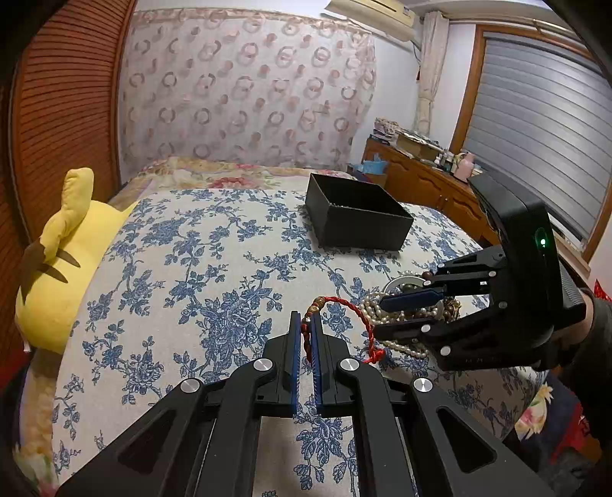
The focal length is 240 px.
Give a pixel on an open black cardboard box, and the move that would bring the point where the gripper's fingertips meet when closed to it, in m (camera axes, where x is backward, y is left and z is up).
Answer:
(355, 218), offset (-0.155, -0.062, 0.087)

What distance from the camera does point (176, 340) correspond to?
0.16m

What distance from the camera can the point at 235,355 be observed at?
6.45 inches

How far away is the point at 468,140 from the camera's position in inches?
59.68

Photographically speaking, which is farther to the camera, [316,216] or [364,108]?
[364,108]

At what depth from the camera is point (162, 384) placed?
12.8 centimetres

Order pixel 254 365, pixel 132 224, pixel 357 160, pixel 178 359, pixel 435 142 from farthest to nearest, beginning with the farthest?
pixel 357 160 > pixel 435 142 > pixel 132 224 > pixel 178 359 > pixel 254 365

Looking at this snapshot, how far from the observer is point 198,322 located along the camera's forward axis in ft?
0.59

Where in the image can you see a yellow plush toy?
(61,260)

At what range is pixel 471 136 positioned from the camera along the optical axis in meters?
1.48

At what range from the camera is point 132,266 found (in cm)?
20.8

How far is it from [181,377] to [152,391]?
0.03 m

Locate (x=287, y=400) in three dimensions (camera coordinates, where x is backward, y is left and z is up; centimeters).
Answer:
(-6.7, 0.6, -4.6)

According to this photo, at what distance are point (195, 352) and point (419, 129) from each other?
2449 mm

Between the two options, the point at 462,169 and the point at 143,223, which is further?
the point at 462,169

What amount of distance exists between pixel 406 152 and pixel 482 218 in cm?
91.7

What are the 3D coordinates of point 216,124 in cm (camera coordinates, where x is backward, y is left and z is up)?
(-168.4, 76.8, 117.4)

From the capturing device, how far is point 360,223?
11.49 inches

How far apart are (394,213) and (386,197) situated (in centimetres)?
4.2
